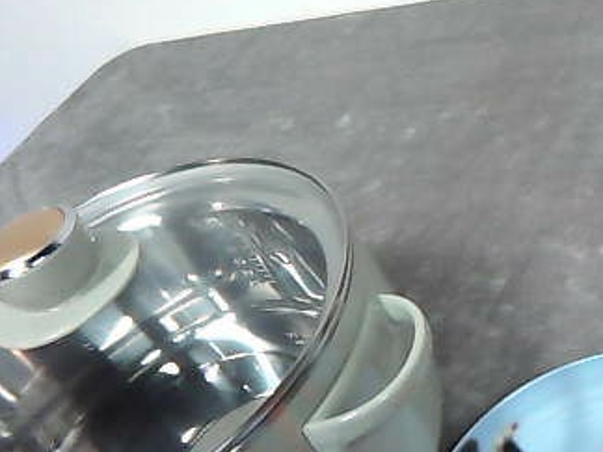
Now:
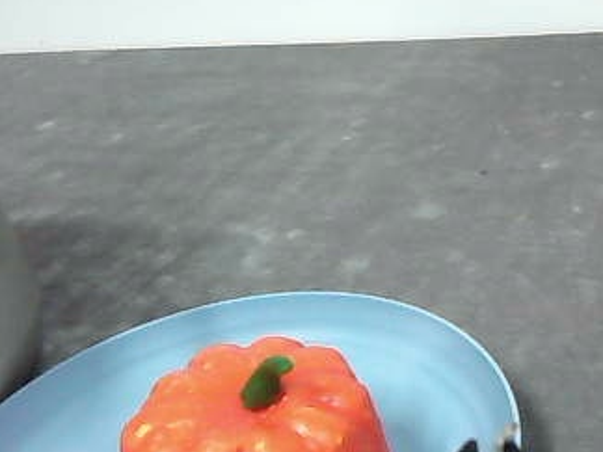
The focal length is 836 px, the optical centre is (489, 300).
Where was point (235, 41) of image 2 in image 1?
out of view
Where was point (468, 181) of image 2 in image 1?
out of view
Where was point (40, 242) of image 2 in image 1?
[388, 268]
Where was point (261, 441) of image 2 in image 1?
out of view
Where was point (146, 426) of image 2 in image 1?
out of view
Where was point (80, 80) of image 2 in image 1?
[353, 57]
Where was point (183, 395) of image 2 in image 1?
out of view
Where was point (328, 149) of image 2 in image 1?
out of view
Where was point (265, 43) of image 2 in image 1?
out of view
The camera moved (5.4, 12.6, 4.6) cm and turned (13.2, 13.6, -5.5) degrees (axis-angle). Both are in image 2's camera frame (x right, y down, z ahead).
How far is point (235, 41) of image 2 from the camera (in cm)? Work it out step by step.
In image 1: out of view, so can't triangulate
Estimated depth ≈ 80.6 cm
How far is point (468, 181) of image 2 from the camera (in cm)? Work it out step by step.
In image 1: out of view, so can't triangulate
Estimated depth ≈ 50.5 cm
